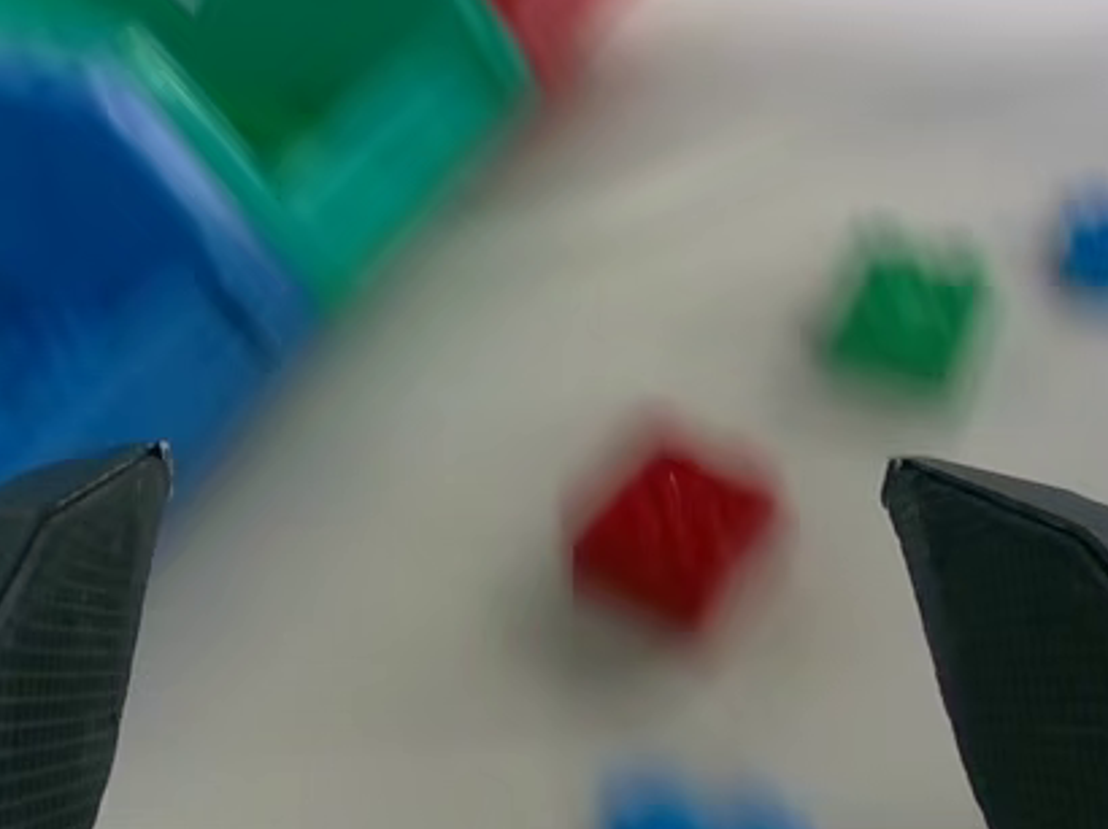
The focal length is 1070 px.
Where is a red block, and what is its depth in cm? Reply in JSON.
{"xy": [671, 530], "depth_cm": 19.8}
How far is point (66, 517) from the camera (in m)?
0.076
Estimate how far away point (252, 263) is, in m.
0.216
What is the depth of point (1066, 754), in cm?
7.3
